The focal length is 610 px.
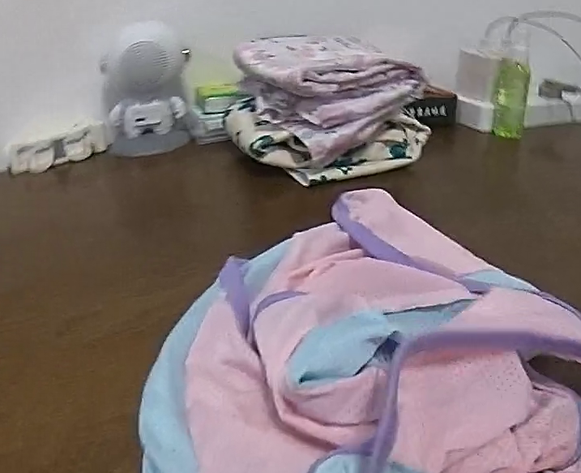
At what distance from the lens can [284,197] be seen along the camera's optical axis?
1.567 ft

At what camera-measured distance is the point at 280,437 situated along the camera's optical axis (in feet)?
0.734

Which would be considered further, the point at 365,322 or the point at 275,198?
the point at 275,198

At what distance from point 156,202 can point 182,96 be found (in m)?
0.196

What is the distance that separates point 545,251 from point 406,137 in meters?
0.182

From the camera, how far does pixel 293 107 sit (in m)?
0.484

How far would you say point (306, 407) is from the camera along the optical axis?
0.738ft

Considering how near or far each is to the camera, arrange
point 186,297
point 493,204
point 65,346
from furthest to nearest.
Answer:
point 493,204
point 186,297
point 65,346

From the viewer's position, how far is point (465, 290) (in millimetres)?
310

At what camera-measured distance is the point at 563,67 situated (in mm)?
804

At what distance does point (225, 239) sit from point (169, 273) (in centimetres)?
5.3

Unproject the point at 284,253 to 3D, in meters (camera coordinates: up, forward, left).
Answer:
(-0.010, 0.367, 0.004)

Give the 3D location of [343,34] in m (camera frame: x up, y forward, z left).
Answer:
(0.243, 0.693, -0.055)

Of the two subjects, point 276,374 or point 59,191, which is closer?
point 276,374

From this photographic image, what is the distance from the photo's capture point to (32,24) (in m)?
0.570

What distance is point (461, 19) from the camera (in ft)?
2.391

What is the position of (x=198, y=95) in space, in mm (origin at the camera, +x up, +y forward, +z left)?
(156, 643, 101)

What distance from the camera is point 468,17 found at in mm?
731

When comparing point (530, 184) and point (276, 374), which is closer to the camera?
point (276, 374)

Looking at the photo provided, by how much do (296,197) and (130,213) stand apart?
129 millimetres

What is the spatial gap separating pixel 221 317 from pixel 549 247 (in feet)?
0.789

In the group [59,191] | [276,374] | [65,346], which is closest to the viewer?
[276,374]

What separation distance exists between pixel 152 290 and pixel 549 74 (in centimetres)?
68.9
